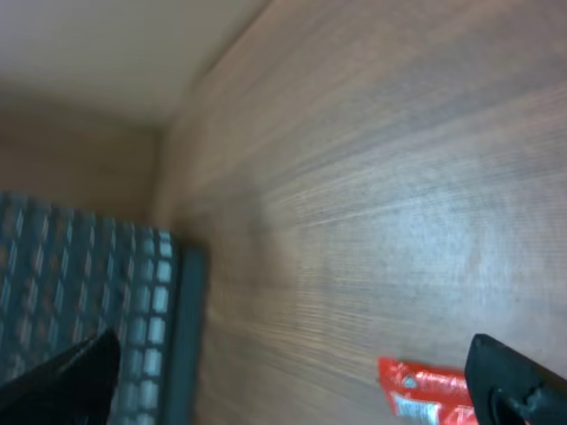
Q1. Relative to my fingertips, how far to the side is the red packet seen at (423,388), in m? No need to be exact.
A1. That's 0.06 metres to the right.

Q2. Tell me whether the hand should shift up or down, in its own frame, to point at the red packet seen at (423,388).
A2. Go down.

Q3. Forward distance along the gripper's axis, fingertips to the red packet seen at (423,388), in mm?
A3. 65 millimetres in the pointing direction.

